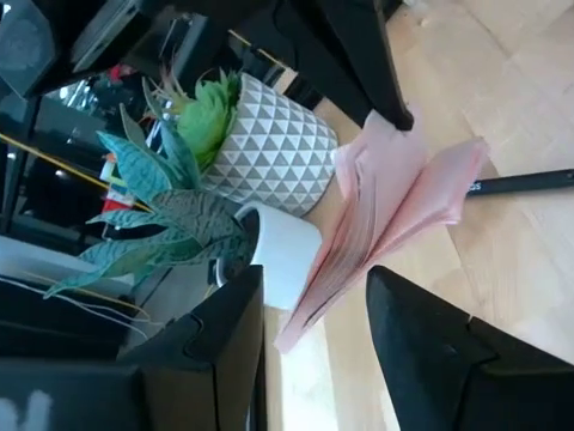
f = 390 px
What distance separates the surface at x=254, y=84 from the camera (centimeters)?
~39.9 cm
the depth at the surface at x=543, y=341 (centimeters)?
~20.6 cm
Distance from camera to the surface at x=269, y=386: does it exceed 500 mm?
no
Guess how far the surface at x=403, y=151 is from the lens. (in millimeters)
~132 mm
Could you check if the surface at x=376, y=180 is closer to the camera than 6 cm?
no
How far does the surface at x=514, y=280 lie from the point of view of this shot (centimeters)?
~23.0 cm
